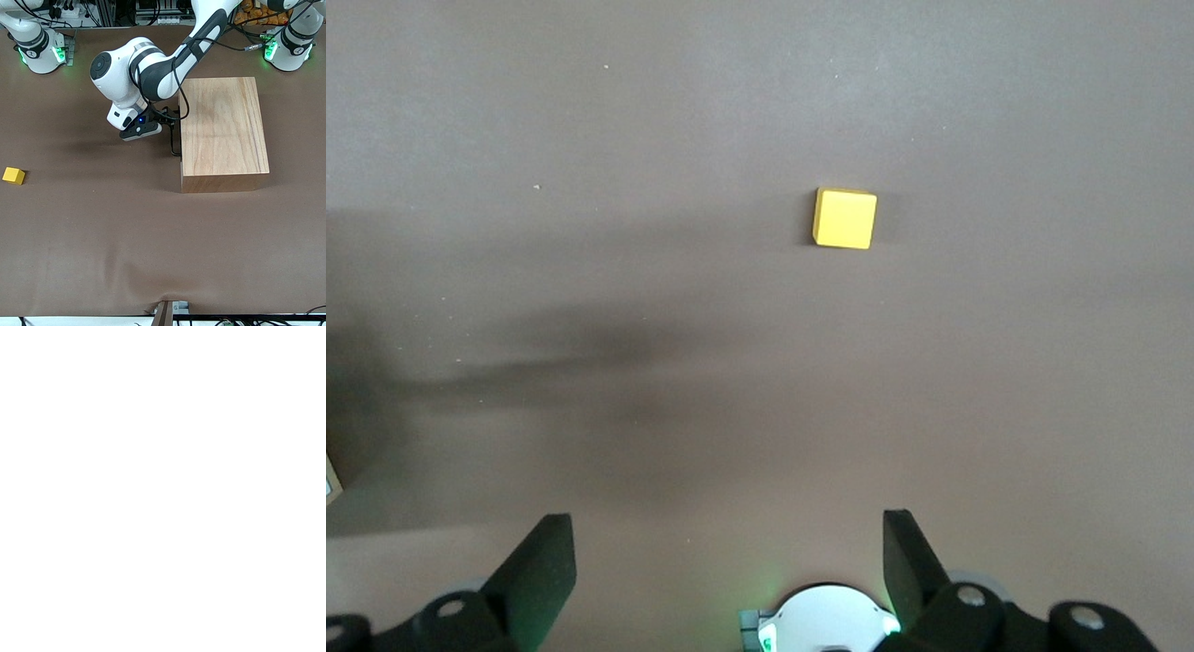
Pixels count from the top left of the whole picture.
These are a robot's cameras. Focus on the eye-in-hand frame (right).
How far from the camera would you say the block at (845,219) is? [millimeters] Depth: 480 millimeters.
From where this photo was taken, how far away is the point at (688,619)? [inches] Around 28 inches.
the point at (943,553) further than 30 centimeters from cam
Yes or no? Yes
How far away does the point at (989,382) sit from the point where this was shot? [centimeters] Looks like 58 centimeters.
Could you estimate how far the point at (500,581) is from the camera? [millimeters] 115 millimeters.
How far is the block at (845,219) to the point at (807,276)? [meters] About 0.08 meters apart.
